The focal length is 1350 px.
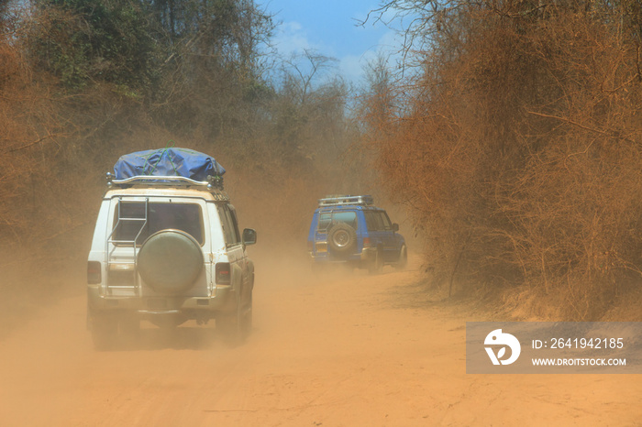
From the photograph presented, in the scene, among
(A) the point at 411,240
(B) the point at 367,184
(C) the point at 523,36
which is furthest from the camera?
(A) the point at 411,240

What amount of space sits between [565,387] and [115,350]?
693 cm

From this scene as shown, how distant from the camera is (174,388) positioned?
1276 cm

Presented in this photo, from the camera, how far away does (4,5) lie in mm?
26797

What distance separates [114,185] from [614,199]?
6.26 metres

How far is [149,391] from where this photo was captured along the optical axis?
12.4 m

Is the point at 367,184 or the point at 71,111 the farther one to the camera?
the point at 71,111

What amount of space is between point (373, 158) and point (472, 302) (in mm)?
3792

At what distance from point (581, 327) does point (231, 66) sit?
46422 mm

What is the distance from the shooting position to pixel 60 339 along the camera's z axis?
18.7 m

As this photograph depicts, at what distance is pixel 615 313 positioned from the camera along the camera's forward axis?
625 inches

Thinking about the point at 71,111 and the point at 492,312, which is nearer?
the point at 492,312

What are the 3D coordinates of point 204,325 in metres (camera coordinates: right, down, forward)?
(-1.79, 1.74, 20.83)

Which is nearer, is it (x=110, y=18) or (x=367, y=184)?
(x=367, y=184)

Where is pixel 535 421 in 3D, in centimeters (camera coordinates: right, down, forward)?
(160, 155, 1003)

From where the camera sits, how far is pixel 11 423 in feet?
34.9

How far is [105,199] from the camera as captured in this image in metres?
16.5

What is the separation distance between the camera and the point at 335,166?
233 feet

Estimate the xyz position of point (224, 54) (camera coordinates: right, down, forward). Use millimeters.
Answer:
(-4385, -7211, 61031)

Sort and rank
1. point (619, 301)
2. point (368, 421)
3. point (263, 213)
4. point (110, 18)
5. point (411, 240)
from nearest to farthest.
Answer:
1. point (368, 421)
2. point (619, 301)
3. point (110, 18)
4. point (263, 213)
5. point (411, 240)

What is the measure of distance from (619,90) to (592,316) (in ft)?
8.99

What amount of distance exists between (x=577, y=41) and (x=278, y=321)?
7.64 m

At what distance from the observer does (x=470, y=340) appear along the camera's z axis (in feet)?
55.9
